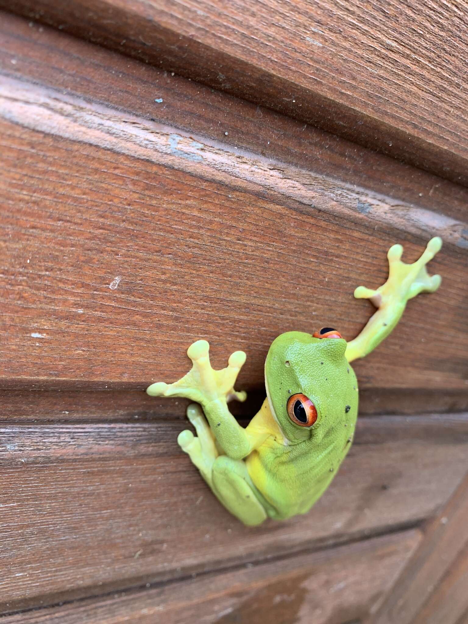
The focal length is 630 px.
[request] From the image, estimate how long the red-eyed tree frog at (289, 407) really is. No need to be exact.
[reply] 68 mm
